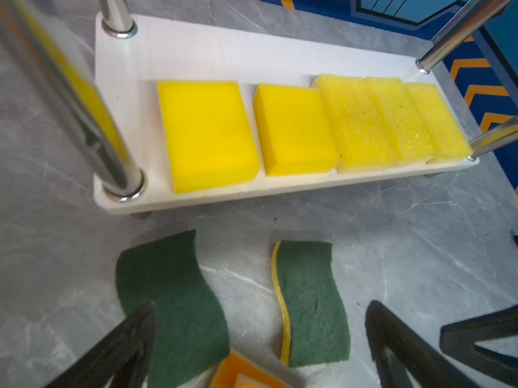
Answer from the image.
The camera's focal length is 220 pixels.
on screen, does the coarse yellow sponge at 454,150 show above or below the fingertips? above
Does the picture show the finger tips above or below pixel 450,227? below
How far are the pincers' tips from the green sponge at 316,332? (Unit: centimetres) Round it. 16
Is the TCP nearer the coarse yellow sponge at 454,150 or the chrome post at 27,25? chrome post
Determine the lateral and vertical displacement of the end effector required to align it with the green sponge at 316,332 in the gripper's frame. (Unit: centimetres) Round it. right 6, down 13
